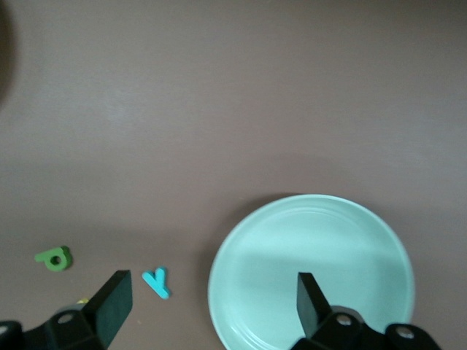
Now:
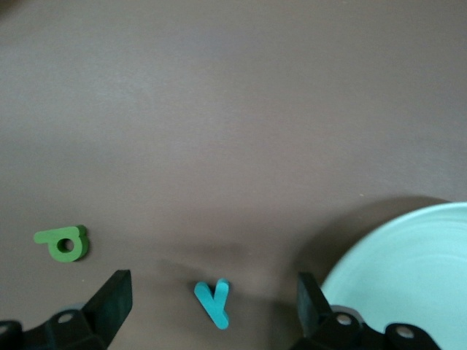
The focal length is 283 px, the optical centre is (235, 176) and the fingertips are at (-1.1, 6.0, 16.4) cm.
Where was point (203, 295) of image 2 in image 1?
[148, 278]
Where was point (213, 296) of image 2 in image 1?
[155, 278]
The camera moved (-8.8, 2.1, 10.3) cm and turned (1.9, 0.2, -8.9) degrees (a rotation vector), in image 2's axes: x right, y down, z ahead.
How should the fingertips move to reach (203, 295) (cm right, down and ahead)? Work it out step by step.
Match in image 1: (148, 278)
Lens distortion: small
Corrected for the turn = (148, 278) rotated by (-1.9, -0.2, 8.9) degrees = (130, 274)
Parallax in x = 130 - 203 = -73 px
Pixels from centre = 130 - 235 = -105 px
Depth = (focal length * move right - pixels from centre * move ahead) / parallax = (283 * (-8.8) - (-105) * 10.3) / (-73) = (-2490.4 - (-1081.5)) / (-73) = -1408.9 / (-73) = 19.3 cm
Right of the camera = (x - centre x) * depth / focal length = (203 - 235) * 19.3 / 283 = -2.2 cm
Down from the camera = (y - centre y) * depth / focal length = (295 - 176) * 19.3 / 283 = 8.1 cm
Offset = (right, down, depth) - fingertips = (-2.2, 8.1, 19.3) - (-1.1, 6.0, 16.4) = (-1.1, 2.1, 2.9) cm
Is that point where the fingertips would close? no
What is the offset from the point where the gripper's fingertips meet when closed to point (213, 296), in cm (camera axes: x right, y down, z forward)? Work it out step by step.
Match in image 1: (155, 278)
Lens distortion: small
Corrected for the turn = (155, 278) rotated by (-1.9, -0.2, 8.9) degrees = (137, 275)
Parallax in x = 137 - 213 = -76 px
Pixels from centre = 137 - 235 = -98 px
Depth = (focal length * move right - pixels from centre * move ahead) / parallax = (283 * (-8.8) - (-98) * 10.3) / (-76) = (-2490.4 - (-1009.4)) / (-76) = -1481 / (-76) = 19.5 cm
Right of the camera = (x - centre x) * depth / focal length = (213 - 235) * 19.5 / 283 = -1.5 cm
Down from the camera = (y - centre y) * depth / focal length = (296 - 176) * 19.5 / 283 = 8.3 cm
Offset = (right, down, depth) - fingertips = (-1.5, 8.3, 19.5) - (-1.1, 6.0, 16.4) = (-0.4, 2.3, 3.1) cm
Is that point where the fingertips would close? no
